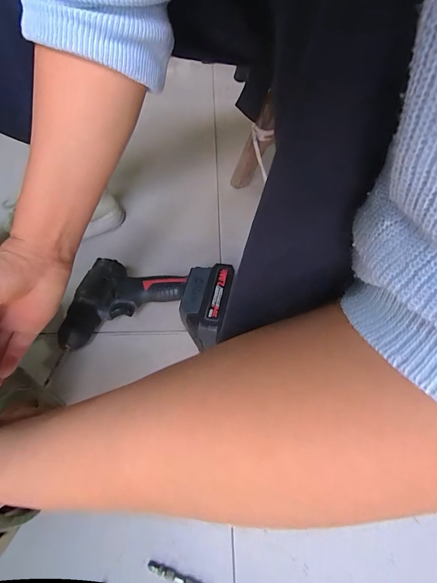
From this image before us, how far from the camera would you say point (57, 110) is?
0.840 feet

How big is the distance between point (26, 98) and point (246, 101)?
0.275 m

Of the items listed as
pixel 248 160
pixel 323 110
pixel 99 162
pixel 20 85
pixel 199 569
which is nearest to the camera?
pixel 323 110

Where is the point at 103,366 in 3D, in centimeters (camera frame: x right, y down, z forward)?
(-16.1, 10.3, 45.3)

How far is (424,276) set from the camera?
0.259 feet

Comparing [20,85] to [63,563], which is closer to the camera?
[63,563]

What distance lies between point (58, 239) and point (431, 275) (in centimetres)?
29.5

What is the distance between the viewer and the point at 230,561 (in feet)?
1.048

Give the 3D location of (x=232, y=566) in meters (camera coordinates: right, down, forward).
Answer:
(0.013, 0.258, 0.317)

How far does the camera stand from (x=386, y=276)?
3.48 inches

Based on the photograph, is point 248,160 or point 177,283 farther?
point 248,160

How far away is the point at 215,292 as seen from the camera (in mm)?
415

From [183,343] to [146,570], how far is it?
24.2 centimetres

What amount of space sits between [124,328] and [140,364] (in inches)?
2.30

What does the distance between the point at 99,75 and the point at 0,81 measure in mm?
220

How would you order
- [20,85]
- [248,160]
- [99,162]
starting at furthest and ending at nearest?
[248,160] → [20,85] → [99,162]

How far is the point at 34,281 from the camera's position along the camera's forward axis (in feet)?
0.957

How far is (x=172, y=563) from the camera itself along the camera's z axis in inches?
12.47

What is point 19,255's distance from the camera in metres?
0.280

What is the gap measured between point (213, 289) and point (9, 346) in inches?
9.04

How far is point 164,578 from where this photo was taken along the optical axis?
0.308 metres

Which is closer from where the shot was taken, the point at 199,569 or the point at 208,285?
the point at 199,569

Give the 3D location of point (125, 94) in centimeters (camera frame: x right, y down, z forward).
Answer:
(-7.9, -16.7, 26.5)
